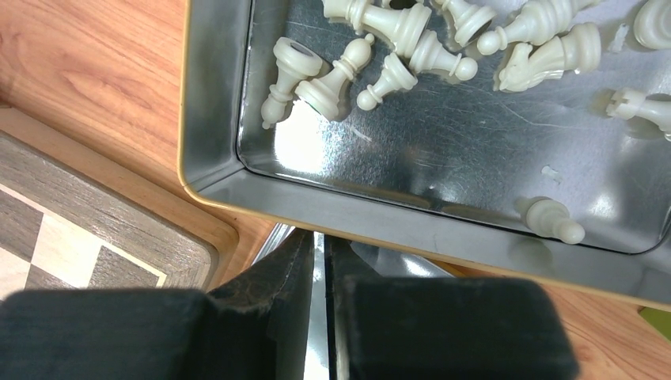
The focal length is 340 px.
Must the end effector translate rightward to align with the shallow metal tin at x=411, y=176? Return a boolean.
true
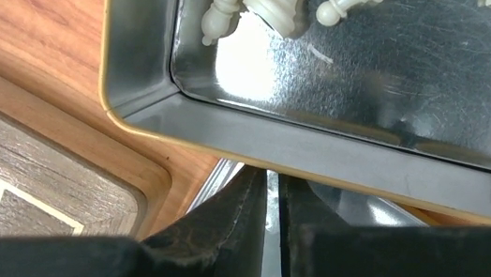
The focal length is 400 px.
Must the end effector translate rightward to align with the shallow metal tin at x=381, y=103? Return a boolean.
true
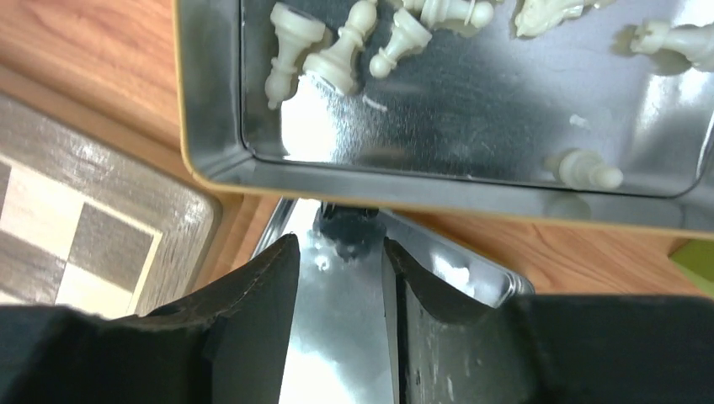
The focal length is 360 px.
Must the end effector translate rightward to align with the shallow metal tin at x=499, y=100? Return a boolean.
true
